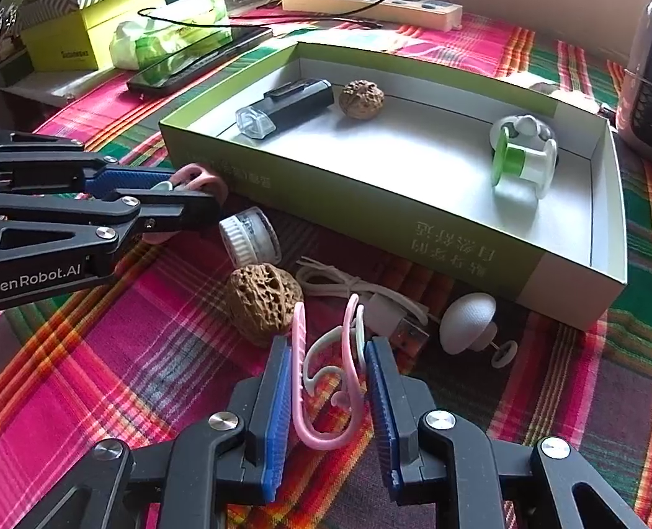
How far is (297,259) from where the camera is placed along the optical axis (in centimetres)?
17.2

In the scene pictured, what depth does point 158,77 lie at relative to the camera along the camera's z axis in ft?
1.032

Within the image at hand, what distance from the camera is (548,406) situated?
0.121 meters

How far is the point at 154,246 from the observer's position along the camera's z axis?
0.182 m

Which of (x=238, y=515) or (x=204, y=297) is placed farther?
(x=204, y=297)

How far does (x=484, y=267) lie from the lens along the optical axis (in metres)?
0.142

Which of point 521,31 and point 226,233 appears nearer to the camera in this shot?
point 226,233

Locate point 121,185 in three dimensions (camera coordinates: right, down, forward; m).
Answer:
(-0.094, -0.036, 0.156)

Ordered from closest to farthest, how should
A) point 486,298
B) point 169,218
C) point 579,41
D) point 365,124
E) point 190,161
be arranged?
point 486,298
point 169,218
point 190,161
point 365,124
point 579,41

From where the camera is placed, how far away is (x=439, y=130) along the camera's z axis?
23.0 centimetres

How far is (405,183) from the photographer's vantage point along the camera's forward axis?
19.9 centimetres

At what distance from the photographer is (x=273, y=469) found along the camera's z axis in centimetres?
7.2

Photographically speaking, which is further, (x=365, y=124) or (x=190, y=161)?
(x=365, y=124)

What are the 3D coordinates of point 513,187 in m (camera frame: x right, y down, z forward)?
(0.105, -0.042, 0.193)

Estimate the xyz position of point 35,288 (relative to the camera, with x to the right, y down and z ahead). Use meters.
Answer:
(-0.089, 0.008, 0.092)

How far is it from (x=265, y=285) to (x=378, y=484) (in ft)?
0.261

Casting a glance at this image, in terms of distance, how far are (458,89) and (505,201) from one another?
96 millimetres

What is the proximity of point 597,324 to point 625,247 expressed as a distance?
3.9 cm

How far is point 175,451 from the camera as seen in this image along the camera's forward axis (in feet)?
0.223

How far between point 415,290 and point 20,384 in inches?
7.54

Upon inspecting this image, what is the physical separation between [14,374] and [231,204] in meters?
0.148

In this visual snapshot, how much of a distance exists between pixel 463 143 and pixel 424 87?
5.6 centimetres

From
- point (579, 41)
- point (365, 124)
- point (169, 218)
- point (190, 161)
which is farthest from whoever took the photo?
point (579, 41)
